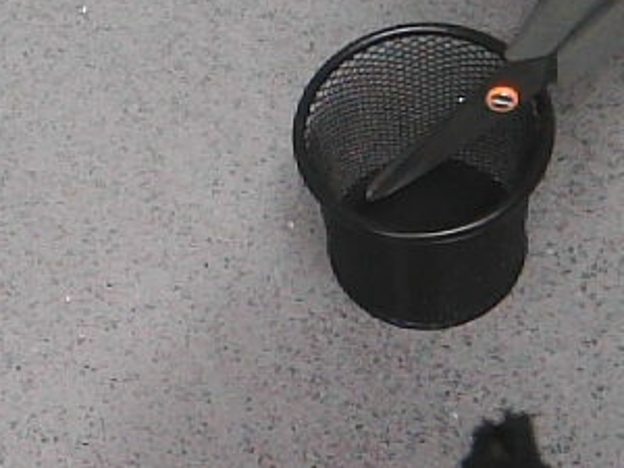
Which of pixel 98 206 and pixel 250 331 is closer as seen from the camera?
pixel 250 331

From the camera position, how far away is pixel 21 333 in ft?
1.492

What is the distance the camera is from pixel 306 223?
0.464 m

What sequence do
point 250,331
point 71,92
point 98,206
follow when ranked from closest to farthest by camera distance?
point 250,331
point 98,206
point 71,92

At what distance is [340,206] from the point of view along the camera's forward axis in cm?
35.8

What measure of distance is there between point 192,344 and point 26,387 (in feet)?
0.252

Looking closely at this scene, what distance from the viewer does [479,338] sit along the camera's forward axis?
432mm

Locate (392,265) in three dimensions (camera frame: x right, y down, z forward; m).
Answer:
(0.028, 0.011, 0.374)

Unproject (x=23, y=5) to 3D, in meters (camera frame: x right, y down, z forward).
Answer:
(-0.155, -0.124, 0.539)

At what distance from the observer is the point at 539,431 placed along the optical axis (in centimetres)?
41.4

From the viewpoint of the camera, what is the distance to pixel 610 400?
1.366 feet

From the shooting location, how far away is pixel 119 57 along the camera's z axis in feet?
1.697

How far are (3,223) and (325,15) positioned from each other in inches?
7.47

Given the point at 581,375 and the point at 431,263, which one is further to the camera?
the point at 581,375

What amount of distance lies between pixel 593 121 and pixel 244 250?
0.533ft

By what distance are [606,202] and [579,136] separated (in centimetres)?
3.4

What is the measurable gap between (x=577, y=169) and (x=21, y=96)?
270 millimetres

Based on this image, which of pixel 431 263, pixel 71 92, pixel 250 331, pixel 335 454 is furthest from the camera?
pixel 71 92

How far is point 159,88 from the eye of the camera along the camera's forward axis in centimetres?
50.6

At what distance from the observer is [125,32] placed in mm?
524

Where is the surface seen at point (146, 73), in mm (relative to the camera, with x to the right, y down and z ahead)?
(-83, -81, 511)

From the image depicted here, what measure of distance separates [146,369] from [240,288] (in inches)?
2.14
